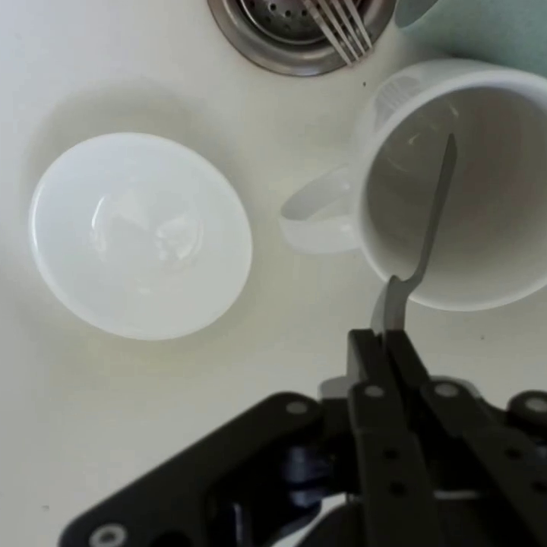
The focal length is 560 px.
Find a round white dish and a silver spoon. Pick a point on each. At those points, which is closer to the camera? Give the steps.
Round white dish: at (140, 225), depth ≈ 36.5 cm
Silver spoon: at (393, 298), depth ≈ 17.7 cm
Compare the depths: 17.7 < 36.5
Closer: silver spoon
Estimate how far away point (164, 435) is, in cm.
39.3
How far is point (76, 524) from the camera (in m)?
0.082
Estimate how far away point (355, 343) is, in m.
0.152
